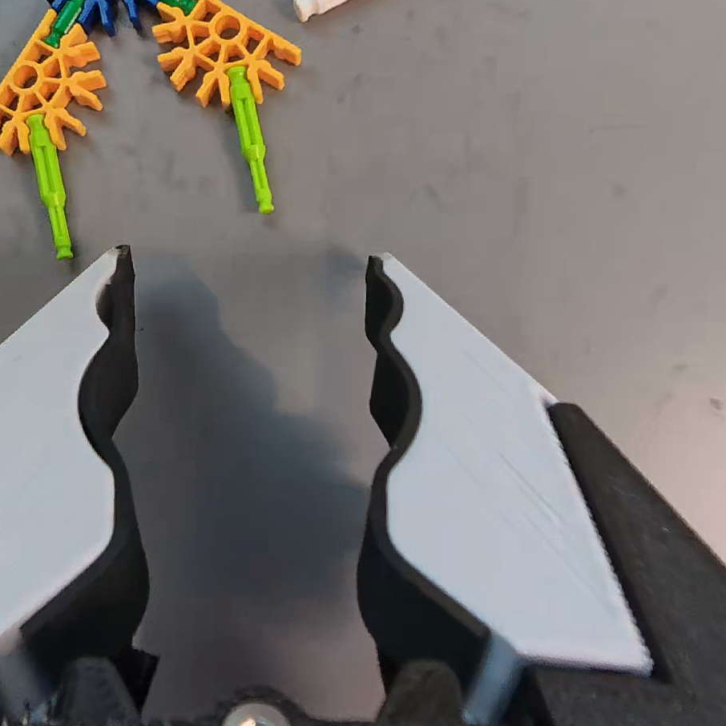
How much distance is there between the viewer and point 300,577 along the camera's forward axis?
154mm

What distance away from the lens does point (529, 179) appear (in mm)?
164

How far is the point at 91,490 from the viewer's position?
75 millimetres

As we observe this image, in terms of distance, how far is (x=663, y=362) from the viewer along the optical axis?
0.164 metres

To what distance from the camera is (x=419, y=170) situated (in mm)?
161

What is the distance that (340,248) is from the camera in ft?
0.521

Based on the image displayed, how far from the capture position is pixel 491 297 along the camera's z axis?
162mm
